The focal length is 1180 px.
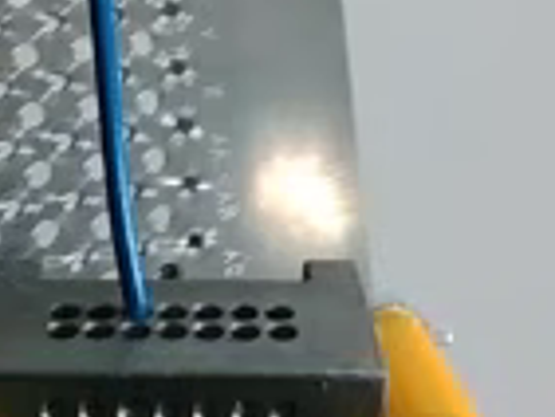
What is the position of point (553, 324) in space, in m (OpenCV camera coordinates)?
(0.101, 0.043, 0.456)

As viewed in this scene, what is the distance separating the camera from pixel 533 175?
449 millimetres

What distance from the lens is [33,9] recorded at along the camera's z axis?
38.6 cm

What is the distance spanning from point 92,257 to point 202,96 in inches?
2.63

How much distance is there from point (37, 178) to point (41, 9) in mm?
57

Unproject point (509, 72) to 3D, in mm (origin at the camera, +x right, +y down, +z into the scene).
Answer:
(85, -50, 444)

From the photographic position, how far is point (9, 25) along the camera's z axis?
1.261 ft

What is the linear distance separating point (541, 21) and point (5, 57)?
197 mm

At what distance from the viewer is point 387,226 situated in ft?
1.428

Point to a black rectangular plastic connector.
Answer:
[167, 371]

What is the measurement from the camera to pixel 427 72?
434 millimetres

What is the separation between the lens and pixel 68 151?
0.391 metres

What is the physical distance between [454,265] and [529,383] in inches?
2.12

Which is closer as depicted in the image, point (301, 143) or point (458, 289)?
point (301, 143)

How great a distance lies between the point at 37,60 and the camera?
1.272ft

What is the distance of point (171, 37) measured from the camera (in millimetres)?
400

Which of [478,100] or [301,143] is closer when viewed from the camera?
[301,143]
